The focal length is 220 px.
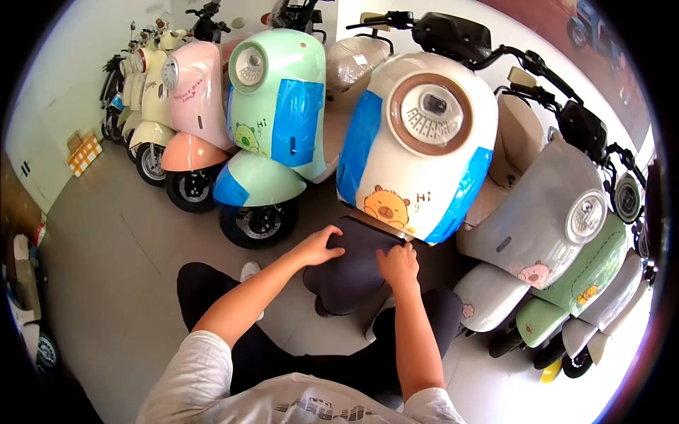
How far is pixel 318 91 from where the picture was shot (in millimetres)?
574

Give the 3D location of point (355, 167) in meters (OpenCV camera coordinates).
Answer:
(0.060, -0.113, 0.519)

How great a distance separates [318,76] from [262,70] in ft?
0.60

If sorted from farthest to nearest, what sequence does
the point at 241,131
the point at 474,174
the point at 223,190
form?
the point at 223,190 > the point at 241,131 > the point at 474,174

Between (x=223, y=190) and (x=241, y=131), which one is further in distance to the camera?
(x=223, y=190)

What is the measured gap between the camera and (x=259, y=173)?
766 mm

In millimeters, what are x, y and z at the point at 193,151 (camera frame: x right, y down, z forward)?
(-701, -323, 927)

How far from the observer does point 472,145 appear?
340mm

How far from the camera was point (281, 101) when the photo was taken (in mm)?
555

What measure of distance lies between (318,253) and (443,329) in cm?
35.9

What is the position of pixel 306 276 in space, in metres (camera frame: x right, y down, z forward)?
(-0.077, 0.199, 0.683)

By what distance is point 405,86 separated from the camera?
33.2cm

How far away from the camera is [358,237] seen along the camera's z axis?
0.59 metres

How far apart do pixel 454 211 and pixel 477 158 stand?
137mm

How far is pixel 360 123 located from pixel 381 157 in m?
0.10

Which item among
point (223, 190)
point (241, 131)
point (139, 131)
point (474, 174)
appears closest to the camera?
point (474, 174)

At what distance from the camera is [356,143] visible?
499 mm

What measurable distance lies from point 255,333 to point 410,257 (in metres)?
0.46

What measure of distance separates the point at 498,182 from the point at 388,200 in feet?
2.46

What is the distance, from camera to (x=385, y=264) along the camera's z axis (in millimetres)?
454

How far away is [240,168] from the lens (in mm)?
762

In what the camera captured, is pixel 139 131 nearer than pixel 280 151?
No
